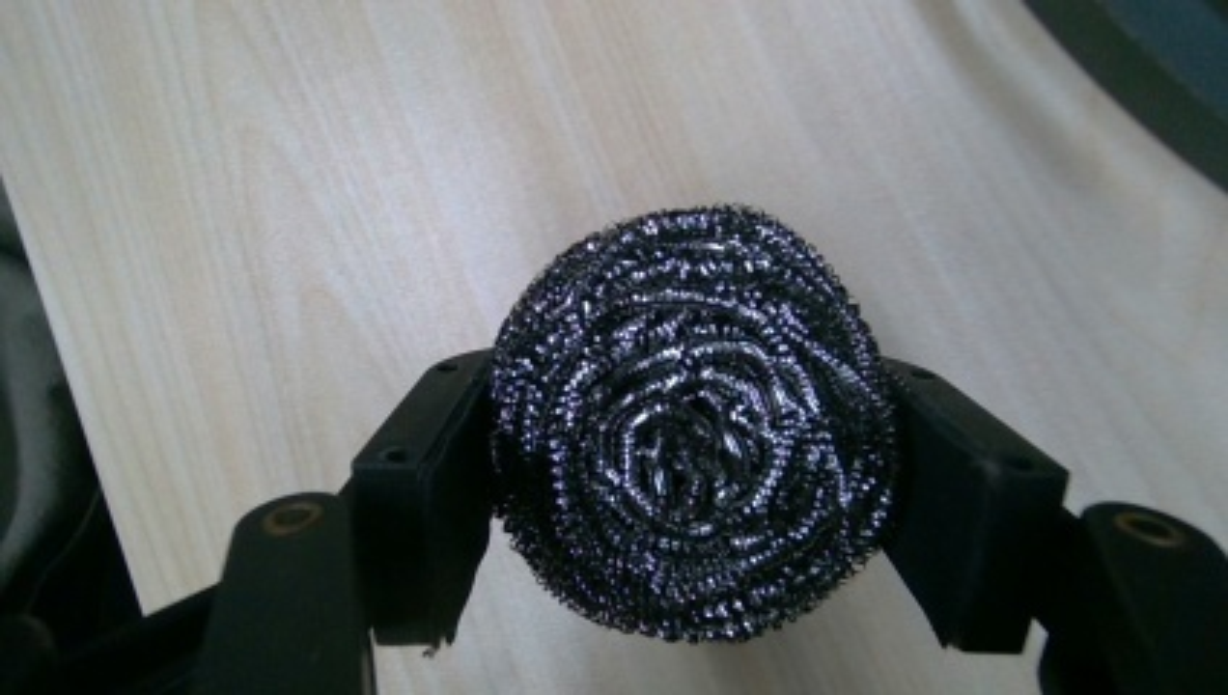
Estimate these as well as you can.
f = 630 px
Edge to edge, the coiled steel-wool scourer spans 45 mm.
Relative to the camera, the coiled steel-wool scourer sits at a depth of 66 mm.
